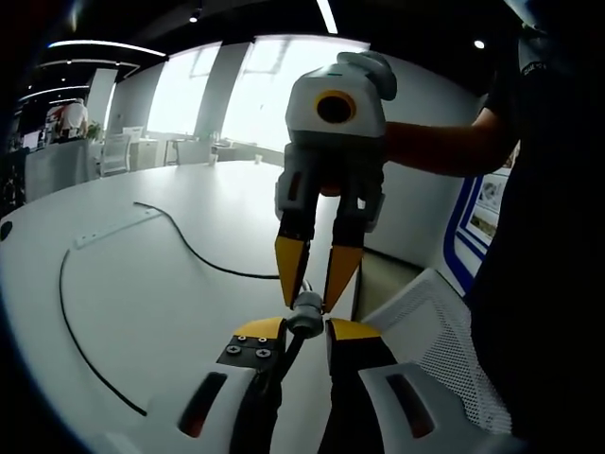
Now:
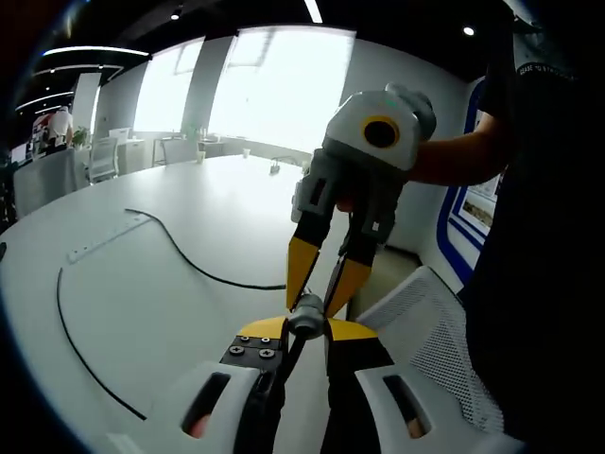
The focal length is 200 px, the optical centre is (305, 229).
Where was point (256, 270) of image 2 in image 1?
[263, 269]
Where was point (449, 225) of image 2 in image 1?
[456, 239]
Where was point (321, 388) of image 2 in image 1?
[323, 387]
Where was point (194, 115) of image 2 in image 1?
[207, 119]
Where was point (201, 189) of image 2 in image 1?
[212, 190]
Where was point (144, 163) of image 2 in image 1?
[155, 162]
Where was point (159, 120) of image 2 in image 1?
[172, 122]
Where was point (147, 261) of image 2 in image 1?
[155, 252]
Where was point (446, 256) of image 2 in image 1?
[452, 270]
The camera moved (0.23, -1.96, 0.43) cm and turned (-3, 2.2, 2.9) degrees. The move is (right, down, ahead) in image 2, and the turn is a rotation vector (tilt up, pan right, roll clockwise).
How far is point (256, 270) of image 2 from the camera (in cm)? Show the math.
In image 1: (263, 269)
Lens distortion: small
Corrected for the turn = (263, 269) rotated by (3, -2.2, -2.9) degrees = (257, 261)
Parallax in y = 261 - 270 = -9 px, too small to triangulate
Estimated depth ≈ 41.1 cm
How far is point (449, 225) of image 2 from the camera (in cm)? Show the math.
In image 1: (456, 239)
Lens distortion: too large to triangulate
Estimated depth ≈ 166.9 cm
